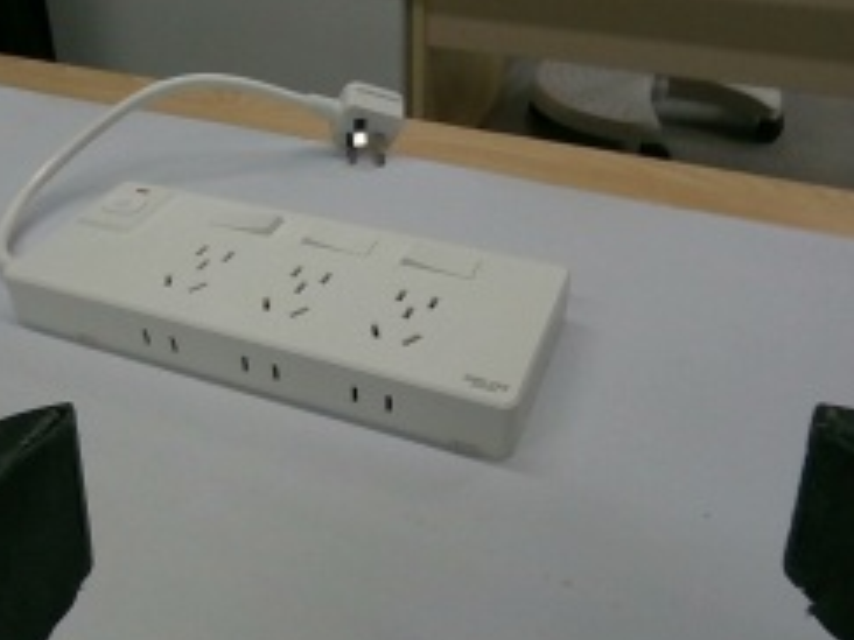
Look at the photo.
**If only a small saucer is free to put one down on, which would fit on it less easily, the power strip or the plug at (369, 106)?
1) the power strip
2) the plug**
1

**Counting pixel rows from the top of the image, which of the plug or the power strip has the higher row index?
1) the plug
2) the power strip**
2

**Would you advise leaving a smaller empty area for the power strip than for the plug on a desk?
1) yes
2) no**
2

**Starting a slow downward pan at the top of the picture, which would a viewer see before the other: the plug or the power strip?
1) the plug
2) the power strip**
1

